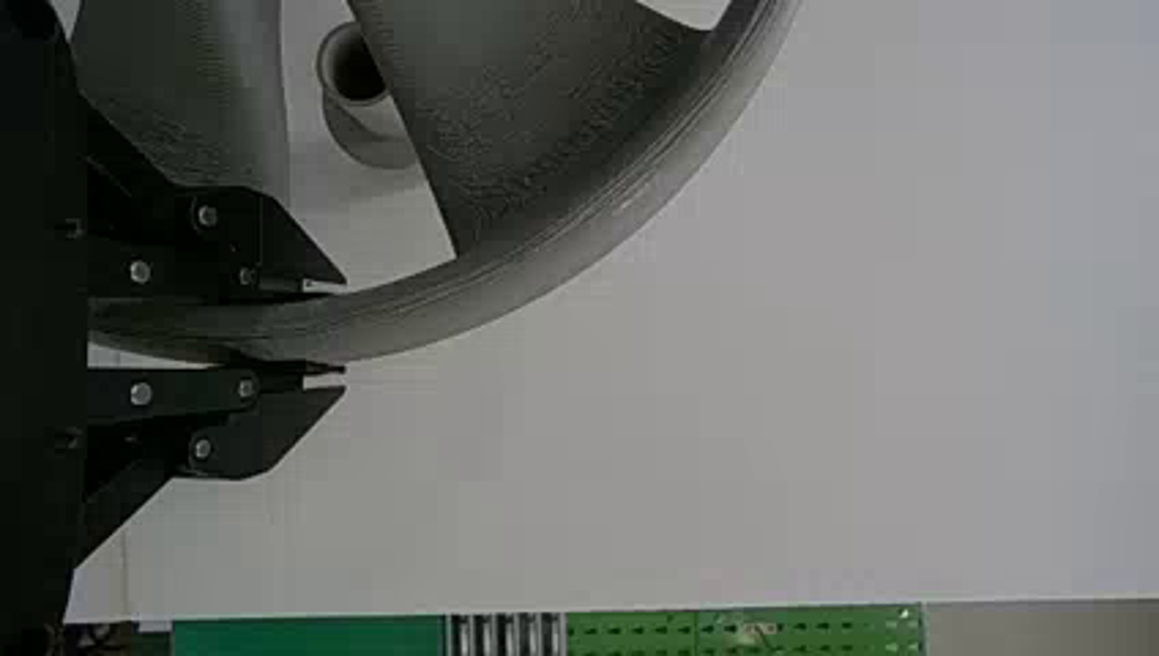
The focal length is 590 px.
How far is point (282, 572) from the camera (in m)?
0.366
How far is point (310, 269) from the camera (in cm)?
13.2
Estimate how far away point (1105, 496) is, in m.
0.365
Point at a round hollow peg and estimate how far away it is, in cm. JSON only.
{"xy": [367, 116], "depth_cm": 25.6}
